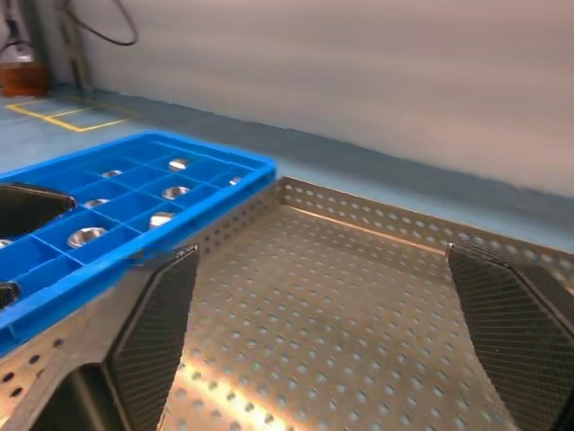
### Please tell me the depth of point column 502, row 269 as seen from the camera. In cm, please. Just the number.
7.9

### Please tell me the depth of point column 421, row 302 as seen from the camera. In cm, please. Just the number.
32.6

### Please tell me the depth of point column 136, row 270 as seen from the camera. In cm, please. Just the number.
7.8

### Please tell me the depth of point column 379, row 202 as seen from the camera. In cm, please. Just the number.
40.2

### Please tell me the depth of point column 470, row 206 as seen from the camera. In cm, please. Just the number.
48.0

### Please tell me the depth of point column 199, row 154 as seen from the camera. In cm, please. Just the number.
49.4

